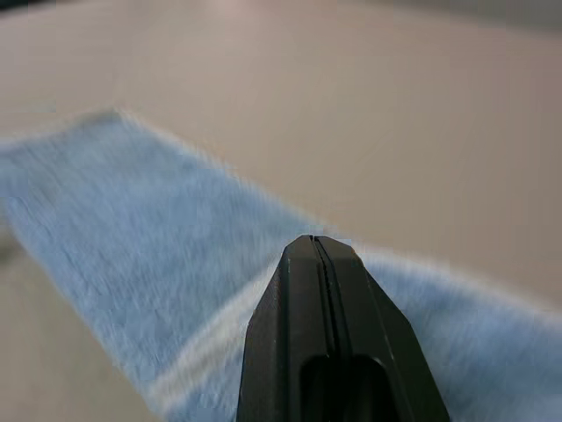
Question: how far away is the surface at (220, 278) from the surface at (262, 298)
Answer: Estimated: 6.6 cm.

Question: Which is farther away in this picture, the surface at (117, 355) or the surface at (297, 214)?
Answer: Looks like the surface at (297, 214).

Question: What depth does the camera see the surface at (262, 298) at?
Answer: About 7.5 cm from the camera.

Question: what depth is the surface at (123, 111) at
Answer: That's 26.4 cm.

Question: Quick one: depth of the surface at (371, 306)?
Answer: Close to 6.7 cm.

